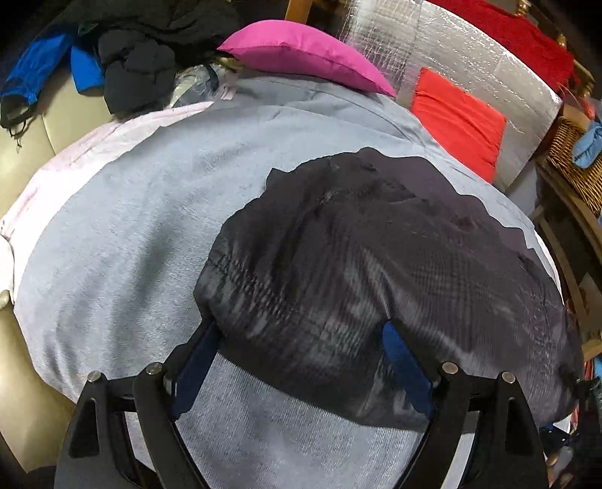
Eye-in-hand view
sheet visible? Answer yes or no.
yes
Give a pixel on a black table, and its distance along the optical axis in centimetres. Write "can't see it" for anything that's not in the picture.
can't see it
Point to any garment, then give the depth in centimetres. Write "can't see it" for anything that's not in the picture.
(376, 271), 13 centimeters
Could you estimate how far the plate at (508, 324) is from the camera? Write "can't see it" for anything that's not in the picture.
can't see it
